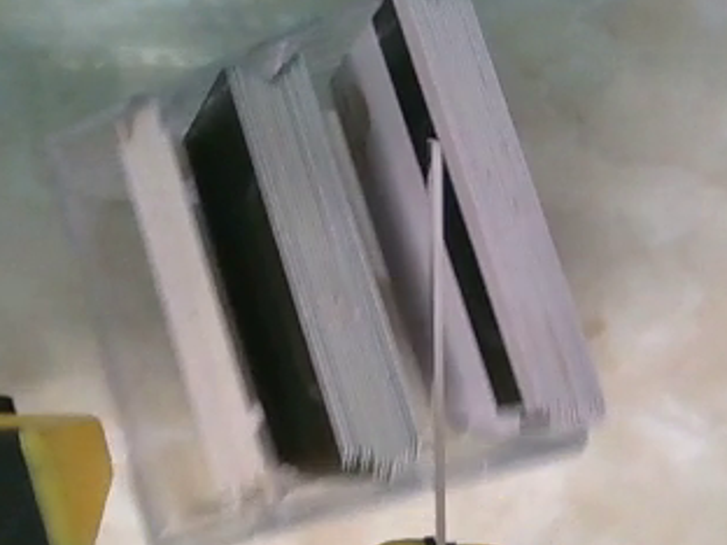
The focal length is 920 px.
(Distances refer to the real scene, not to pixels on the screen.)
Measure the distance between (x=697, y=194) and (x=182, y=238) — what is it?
0.134m

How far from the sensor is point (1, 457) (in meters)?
0.170

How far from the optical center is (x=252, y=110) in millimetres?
190

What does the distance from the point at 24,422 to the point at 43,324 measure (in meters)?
0.085

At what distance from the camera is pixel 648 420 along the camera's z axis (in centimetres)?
23.6

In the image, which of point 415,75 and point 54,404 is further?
point 54,404

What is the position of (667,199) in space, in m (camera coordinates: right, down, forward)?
(0.081, -0.020, 0.239)

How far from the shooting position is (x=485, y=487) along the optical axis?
0.243m

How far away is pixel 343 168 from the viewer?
0.193 m

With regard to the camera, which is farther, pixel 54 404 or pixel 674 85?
pixel 54 404

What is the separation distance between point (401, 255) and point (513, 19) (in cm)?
9.2

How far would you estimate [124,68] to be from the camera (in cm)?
26.7

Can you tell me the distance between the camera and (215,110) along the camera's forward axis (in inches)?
7.82

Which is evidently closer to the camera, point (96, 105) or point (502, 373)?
point (502, 373)

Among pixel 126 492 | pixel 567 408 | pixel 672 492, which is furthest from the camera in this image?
pixel 126 492

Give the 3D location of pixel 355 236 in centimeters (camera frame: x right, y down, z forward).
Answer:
(-0.1, -0.7, 18.5)

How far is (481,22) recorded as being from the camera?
0.821 feet

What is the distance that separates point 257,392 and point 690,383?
114mm

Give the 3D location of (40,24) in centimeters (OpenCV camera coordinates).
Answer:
(-9.3, -7.2, 27.2)

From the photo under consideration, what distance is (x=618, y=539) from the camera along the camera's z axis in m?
0.236

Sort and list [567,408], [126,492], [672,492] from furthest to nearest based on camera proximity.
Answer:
[126,492], [672,492], [567,408]

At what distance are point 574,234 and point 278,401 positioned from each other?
0.094 m
